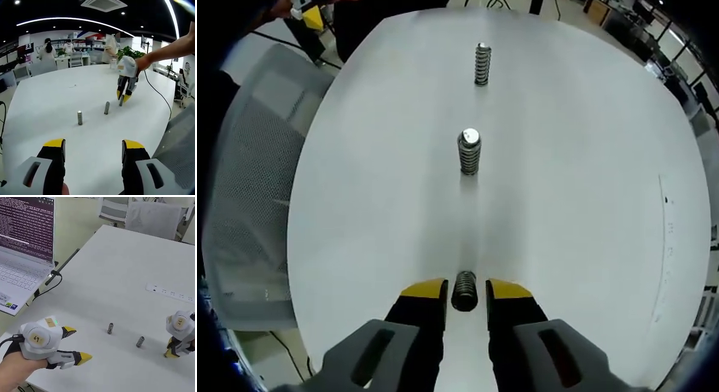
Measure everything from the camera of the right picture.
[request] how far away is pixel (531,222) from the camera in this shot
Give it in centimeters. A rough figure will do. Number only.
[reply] 15
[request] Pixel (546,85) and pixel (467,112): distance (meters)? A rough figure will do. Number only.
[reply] 0.12
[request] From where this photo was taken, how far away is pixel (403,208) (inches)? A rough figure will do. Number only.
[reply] 6
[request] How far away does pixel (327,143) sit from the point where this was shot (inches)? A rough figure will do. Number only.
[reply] 7
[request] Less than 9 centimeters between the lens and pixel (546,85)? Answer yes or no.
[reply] no
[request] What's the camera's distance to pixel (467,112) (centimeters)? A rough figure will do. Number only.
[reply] 18
